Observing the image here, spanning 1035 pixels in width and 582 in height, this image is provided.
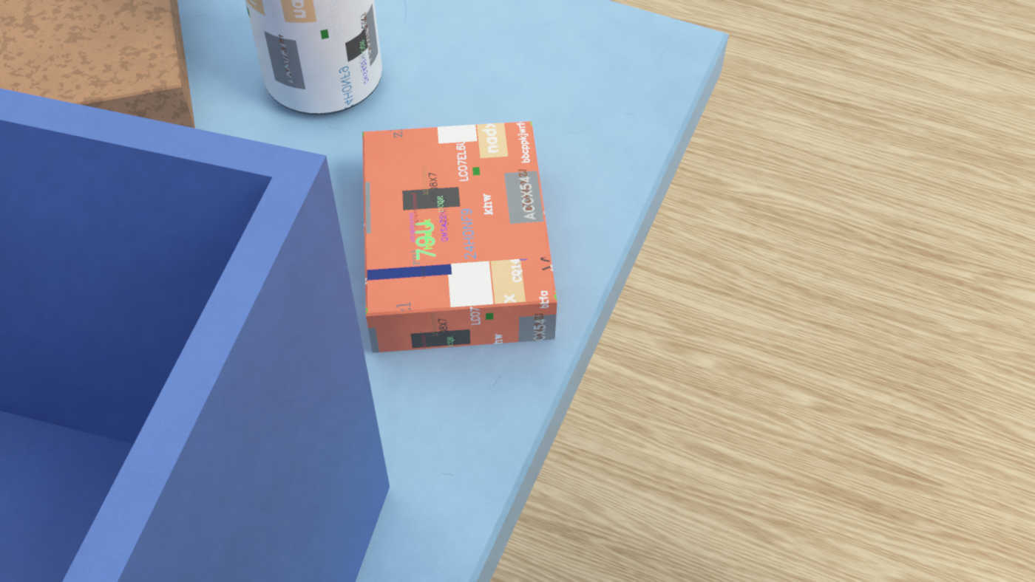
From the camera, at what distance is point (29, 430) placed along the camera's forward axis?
0.400 meters

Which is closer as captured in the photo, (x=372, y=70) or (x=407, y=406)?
(x=407, y=406)

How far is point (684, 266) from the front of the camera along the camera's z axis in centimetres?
139.5

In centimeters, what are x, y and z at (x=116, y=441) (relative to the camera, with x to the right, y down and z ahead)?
(-14.2, 5.3, 39.8)

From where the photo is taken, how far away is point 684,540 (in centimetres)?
118.6

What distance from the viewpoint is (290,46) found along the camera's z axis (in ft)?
1.511

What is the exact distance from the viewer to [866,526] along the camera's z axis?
1196 mm

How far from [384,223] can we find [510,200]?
0.162ft

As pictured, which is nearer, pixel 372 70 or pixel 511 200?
pixel 511 200

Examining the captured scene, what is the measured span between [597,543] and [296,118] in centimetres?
78.8

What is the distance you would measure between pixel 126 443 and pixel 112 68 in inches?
6.66

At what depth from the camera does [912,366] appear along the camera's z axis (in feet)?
4.309

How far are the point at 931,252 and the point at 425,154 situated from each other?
1113 millimetres

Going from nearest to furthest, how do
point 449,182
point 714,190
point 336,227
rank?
point 336,227 → point 449,182 → point 714,190

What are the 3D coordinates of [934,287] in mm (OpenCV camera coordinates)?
(513, -4, 1380)

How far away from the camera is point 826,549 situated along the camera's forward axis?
118.1 centimetres

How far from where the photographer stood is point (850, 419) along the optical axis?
127.2cm
